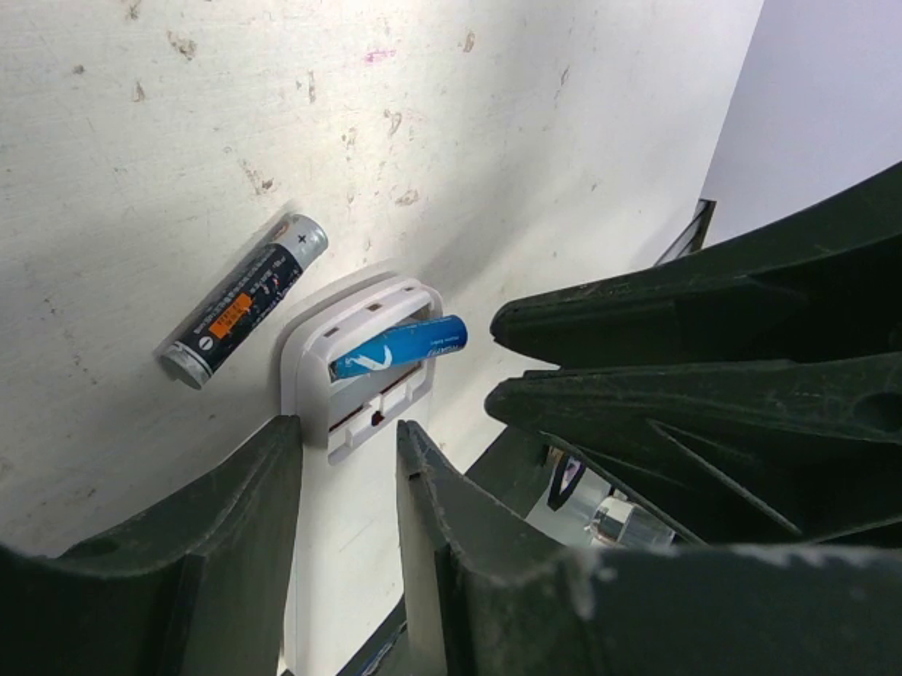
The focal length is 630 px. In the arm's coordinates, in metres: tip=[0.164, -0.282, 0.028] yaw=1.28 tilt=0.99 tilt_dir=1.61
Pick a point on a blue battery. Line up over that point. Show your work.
Blue battery: pixel (410, 343)
Where the gripper would land: (325, 418)
Gap right in the picture ≈ 0.027 m
Gap up in the picture ≈ 0.009 m
Picture right, in the arm's axes = (cos(yaw), sin(yaw)) = (cos(1.28), sin(1.28)) = (0.287, 0.958)
Picture up, in the arm's axes = (-sin(yaw), cos(yaw)) = (-0.958, 0.287)
Move = gap right × picture right + gap up × picture up = 0.027 × (0.287, 0.958) + 0.009 × (-0.958, 0.287) = (-0.001, 0.028) m
Target = tip + move = (0.164, -0.282) + (-0.001, 0.028) = (0.163, -0.254) m
Length of the move = √((-0.001)² + 0.028²) = 0.028 m
Lined up already (within 0.02 m)? 0.028 ≥ 0.02, so no
